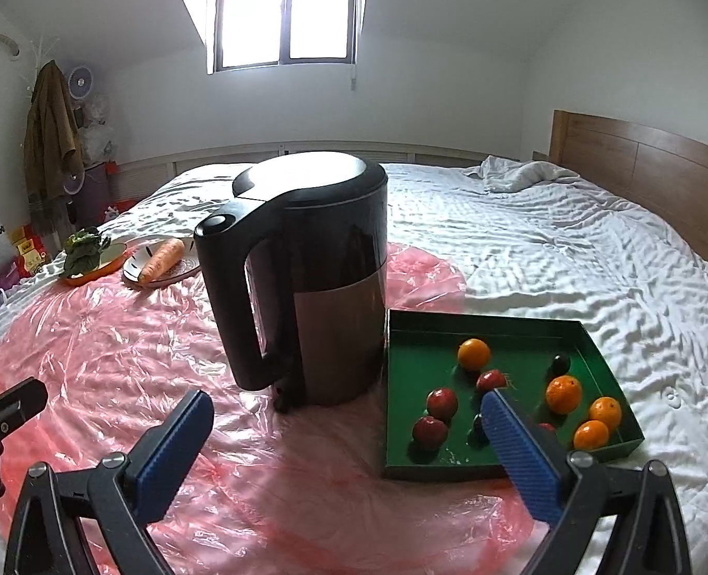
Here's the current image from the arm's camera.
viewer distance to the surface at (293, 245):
22.2 centimeters
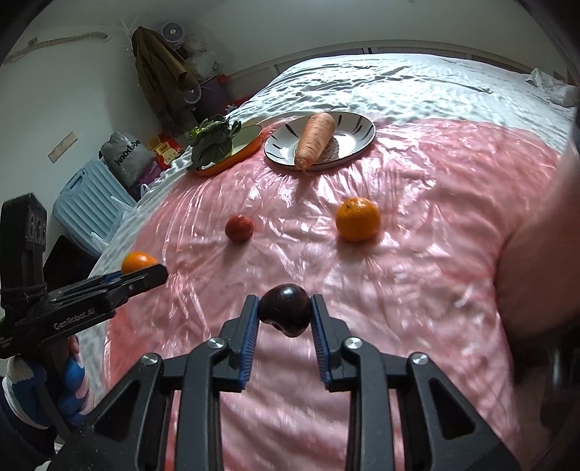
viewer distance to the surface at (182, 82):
118.5 centimeters
